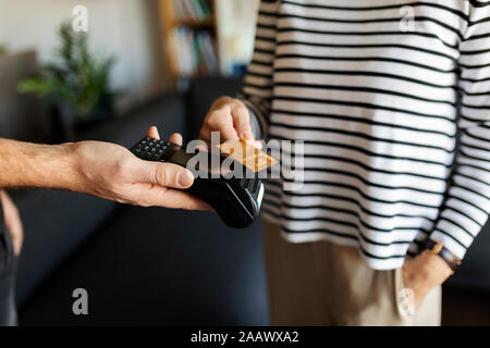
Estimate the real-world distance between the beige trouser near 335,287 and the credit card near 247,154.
11.5 inches.
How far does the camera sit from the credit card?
34.5 inches.
